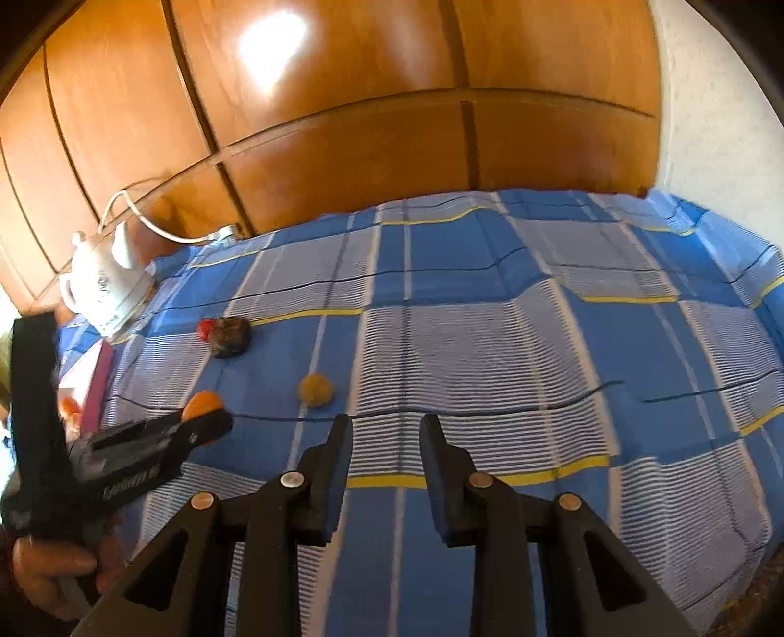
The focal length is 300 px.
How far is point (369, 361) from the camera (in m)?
0.23
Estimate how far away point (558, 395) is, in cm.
17.9
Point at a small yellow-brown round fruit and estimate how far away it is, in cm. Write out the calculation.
Position in the image: (317, 390)
Edge pixels: (298, 390), (333, 390)
Apparent size = 333 - 298 = 35 px
Physical size ≈ 2.6 cm
Depth = focal length × physical size / apparent size = 300 × 2.6 / 35 = 22.3 cm
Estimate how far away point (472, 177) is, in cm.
40.4
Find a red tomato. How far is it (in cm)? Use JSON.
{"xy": [205, 326], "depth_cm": 28.1}
